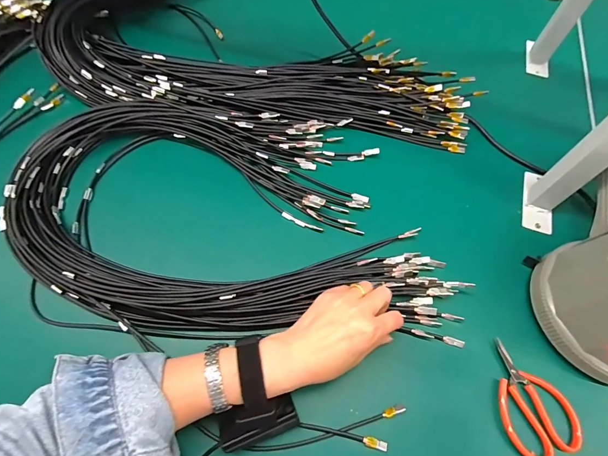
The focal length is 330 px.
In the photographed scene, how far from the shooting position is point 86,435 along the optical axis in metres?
0.241

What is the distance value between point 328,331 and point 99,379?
191mm

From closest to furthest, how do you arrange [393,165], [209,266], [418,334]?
[418,334] → [393,165] → [209,266]

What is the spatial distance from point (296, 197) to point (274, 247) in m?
0.162

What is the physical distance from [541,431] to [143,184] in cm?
56.6

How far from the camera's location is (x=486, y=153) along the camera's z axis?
1.644ft

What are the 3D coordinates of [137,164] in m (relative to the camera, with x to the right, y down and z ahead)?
(-0.236, -0.090, 0.490)

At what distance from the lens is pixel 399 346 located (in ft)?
1.251

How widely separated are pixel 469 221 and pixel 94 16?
0.685m

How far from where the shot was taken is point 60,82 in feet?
1.745

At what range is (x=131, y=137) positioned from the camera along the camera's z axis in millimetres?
502

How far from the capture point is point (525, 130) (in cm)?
52.1

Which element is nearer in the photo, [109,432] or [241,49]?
[109,432]

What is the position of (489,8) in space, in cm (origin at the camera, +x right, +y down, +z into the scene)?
(39.2, -46.2, 70.6)

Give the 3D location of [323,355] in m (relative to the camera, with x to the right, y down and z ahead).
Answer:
(0.018, 0.114, 0.293)

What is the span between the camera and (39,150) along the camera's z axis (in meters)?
0.456

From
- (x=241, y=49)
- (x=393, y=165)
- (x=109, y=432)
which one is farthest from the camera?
(x=241, y=49)

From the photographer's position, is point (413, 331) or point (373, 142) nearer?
point (413, 331)

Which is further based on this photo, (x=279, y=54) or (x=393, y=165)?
(x=279, y=54)

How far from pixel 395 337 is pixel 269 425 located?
17.4cm

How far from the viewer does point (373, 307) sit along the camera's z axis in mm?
318

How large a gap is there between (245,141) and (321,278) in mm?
229

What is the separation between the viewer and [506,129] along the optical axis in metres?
0.521
